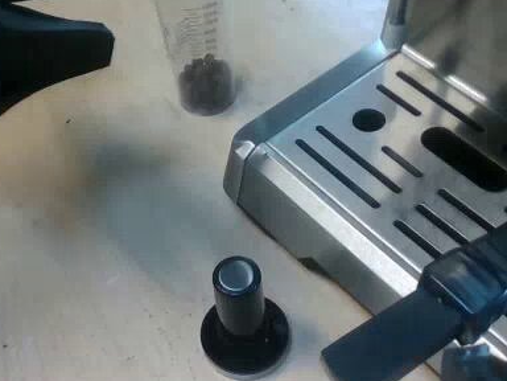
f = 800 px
To make the tamper @ 243,322 bump the worktop @ 12,308 by a sideways shove, should the shove go leftward or rightward, as the camera sees it? Leftward.
Suppose the image were accidentally flipped top-to-bottom. On which side of centre would the drip tray @ 382,136 then be, right or left? Right.
To correct an aim that landed on the tamper @ 243,322 when the dark handle @ 435,322 was the target, which way in the image should it move, right or left? Right.
Seen from the camera, which direction should I sweep my arm to get from the beans @ 206,84 over to the dark handle @ 435,322: left or right? Right.
